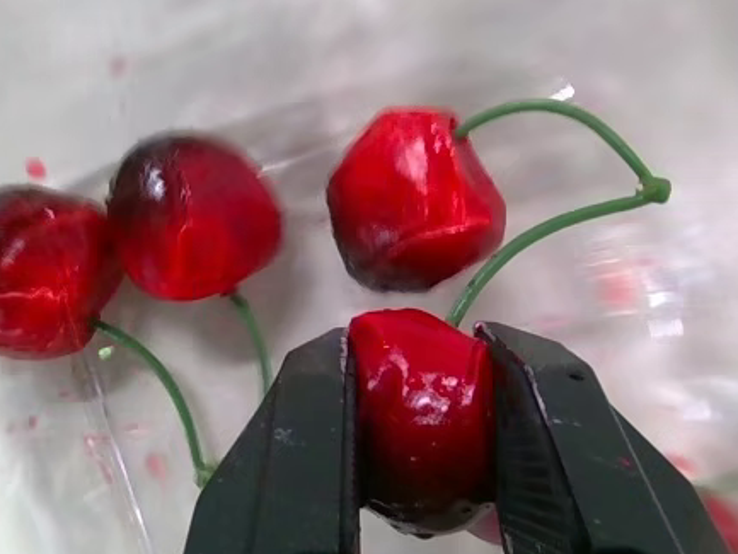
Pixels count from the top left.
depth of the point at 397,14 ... 14.5 cm.
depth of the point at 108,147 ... 14.0 cm.
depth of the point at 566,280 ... 14.3 cm.
